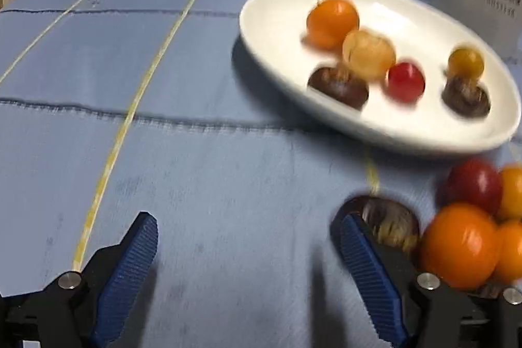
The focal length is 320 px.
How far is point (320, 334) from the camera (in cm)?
12.0
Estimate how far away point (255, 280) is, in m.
0.137
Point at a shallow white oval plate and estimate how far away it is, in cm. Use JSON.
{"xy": [423, 36], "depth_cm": 30.1}
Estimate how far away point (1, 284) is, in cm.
11.7
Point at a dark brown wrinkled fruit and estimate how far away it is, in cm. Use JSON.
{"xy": [392, 222], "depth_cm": 13.4}
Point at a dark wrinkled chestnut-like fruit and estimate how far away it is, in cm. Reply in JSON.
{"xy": [337, 82], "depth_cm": 19.3}
